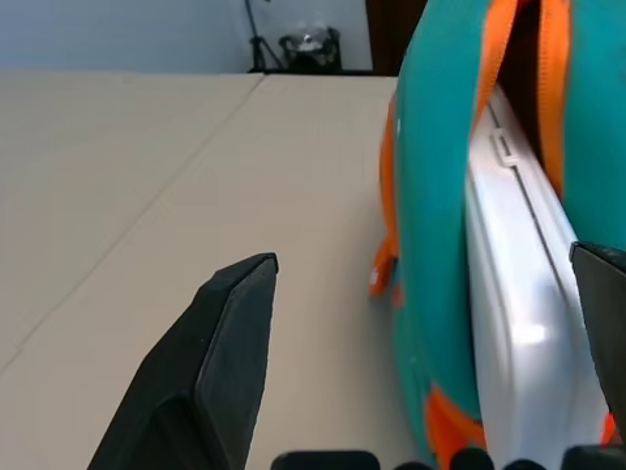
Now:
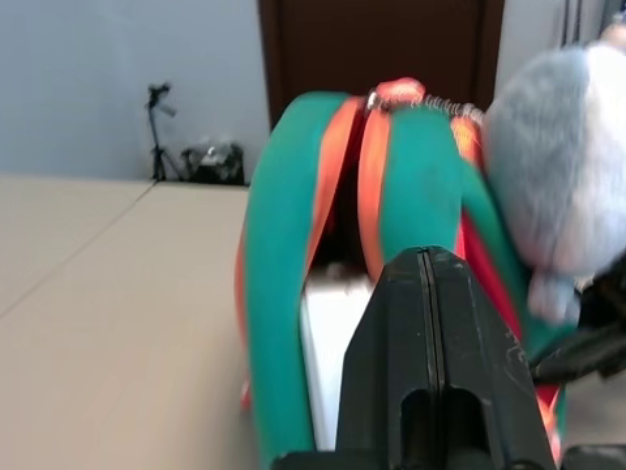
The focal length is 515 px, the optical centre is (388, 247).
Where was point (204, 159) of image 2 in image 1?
[301, 46]
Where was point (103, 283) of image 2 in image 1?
[234, 177]
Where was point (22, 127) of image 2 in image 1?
[132, 24]
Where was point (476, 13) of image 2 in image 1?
out of view
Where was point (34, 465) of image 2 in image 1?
hidden
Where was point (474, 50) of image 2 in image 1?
out of view
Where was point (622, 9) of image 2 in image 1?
out of view
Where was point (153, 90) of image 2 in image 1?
out of view
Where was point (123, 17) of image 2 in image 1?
out of view
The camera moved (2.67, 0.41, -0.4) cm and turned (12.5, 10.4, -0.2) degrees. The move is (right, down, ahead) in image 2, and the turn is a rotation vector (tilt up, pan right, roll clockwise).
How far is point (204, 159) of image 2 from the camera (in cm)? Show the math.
Same point in image 1: (301, 46)
Lens distortion: small
Without the rotation = (301, 46) rotated by (-12.5, -10.4, 0.2) degrees = (209, 161)
Shift in x = 209 − 204 = 5 px, too small to triangulate
Estimated depth ≈ 229.7 cm
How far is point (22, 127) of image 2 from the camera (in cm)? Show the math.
Same point in image 1: (132, 24)
Lens distortion: small
Without the rotation = (132, 24) rotated by (-12.5, -10.4, 0.2) degrees = (27, 130)
Shift in x = 27 − 22 = 5 px, too small to triangulate
Estimated depth ≈ 167.5 cm
